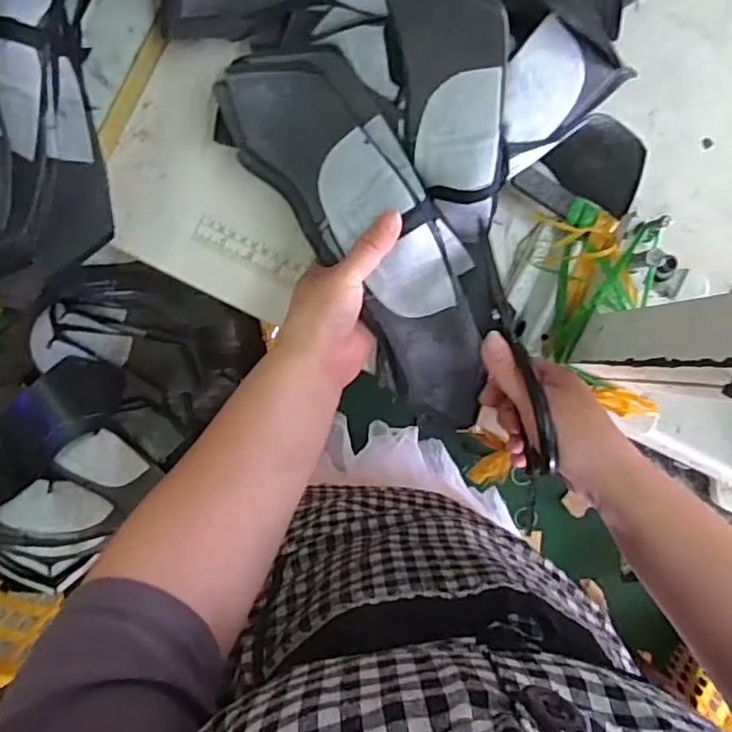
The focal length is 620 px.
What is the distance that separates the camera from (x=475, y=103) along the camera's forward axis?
428 millimetres

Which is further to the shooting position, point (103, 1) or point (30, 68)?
point (103, 1)

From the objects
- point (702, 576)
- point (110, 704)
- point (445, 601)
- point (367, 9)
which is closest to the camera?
point (110, 704)

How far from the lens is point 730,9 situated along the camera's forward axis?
0.553 meters

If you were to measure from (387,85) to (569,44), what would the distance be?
0.416ft

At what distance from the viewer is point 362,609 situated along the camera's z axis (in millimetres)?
387

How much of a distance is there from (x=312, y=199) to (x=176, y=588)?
0.280 meters

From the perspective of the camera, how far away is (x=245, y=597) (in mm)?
362

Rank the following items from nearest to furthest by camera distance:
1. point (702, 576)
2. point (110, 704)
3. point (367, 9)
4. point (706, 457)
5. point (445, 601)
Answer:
1. point (110, 704)
2. point (702, 576)
3. point (445, 601)
4. point (367, 9)
5. point (706, 457)

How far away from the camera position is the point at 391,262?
0.455 m

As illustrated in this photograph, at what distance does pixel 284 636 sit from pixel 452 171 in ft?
1.122

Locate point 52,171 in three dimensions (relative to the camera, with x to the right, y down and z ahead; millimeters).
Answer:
(-234, -145, 466)

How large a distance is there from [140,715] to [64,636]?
5.6 cm

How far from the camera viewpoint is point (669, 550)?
1.185 feet

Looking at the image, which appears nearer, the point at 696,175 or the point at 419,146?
the point at 419,146

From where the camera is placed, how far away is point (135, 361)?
79.0 cm

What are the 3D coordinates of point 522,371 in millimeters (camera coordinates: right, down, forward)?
(102, 4, 409)

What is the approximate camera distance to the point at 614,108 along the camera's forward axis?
564 millimetres

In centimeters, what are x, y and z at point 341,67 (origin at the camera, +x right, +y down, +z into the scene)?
(-1.8, -21.9, 45.8)

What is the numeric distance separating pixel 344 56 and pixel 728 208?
0.364 metres

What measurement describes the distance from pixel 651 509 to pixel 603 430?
0.057 metres

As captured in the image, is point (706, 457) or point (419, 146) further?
point (706, 457)

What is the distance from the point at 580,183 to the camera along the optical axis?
1.725ft
